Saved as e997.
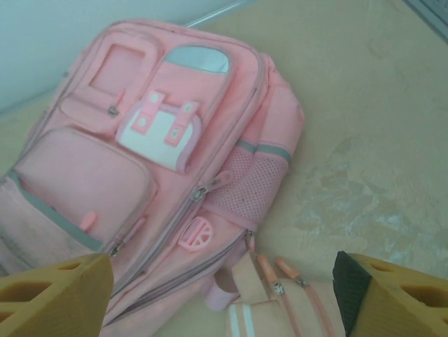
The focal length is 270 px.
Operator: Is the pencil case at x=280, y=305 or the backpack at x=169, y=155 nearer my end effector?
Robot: pencil case
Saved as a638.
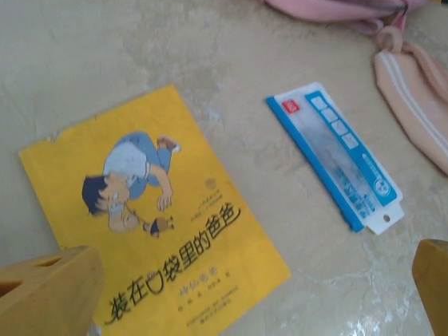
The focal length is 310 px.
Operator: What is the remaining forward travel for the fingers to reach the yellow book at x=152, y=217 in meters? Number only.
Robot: 0.135
